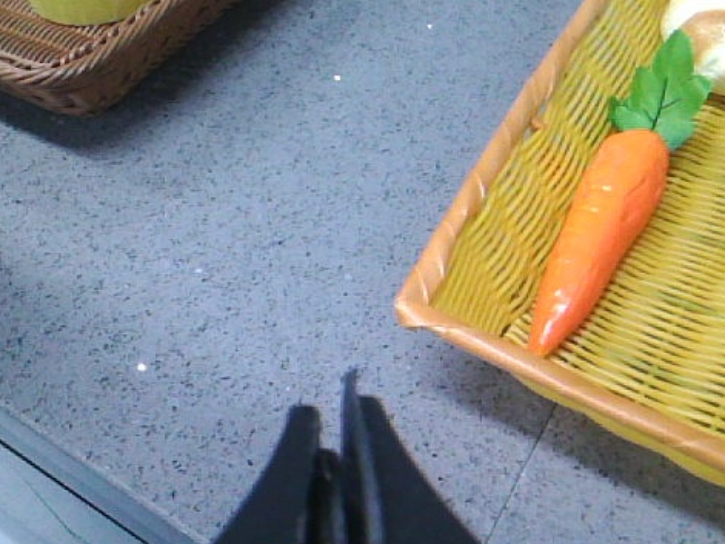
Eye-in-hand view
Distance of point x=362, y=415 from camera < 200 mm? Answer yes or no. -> Yes
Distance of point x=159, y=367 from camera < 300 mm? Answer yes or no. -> No
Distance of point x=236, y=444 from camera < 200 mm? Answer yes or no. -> No
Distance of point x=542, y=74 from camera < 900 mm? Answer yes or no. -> Yes
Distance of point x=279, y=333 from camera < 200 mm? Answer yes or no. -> No
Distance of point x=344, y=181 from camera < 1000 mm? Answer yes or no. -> Yes
